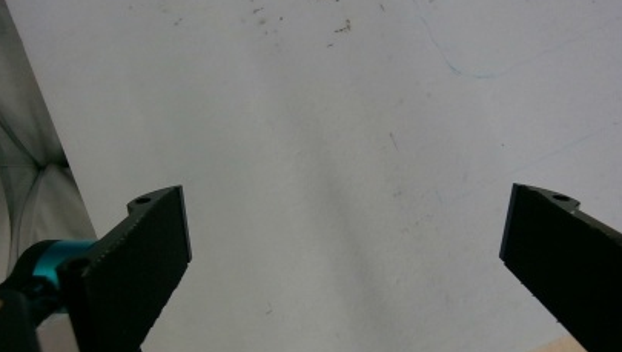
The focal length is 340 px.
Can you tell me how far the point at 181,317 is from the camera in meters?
0.25

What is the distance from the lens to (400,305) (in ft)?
0.81

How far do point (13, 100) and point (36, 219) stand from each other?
0.478 feet

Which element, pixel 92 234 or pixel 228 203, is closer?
pixel 228 203

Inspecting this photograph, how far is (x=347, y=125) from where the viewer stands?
25.6cm

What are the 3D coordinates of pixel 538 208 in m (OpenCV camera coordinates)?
(0.058, 0.008, 0.085)

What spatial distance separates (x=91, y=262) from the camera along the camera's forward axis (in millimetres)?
61

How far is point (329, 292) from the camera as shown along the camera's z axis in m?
0.25

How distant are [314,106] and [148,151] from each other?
13.3cm

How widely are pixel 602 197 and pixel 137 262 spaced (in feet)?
1.03

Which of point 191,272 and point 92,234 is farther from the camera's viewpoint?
point 92,234

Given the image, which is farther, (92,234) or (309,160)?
(92,234)

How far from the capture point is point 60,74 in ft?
0.86

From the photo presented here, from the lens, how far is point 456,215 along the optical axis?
25.1 centimetres

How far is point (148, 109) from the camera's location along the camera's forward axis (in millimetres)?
260

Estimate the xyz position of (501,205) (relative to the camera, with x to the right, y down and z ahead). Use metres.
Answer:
(0.143, 0.022, 0.251)

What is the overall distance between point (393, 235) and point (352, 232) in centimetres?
3.1

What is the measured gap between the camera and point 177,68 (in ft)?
0.86

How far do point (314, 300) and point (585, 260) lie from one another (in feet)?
0.65

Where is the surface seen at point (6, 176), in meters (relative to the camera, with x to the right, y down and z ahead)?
(-0.349, 0.000, 0.378)

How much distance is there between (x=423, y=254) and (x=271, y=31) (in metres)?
0.21
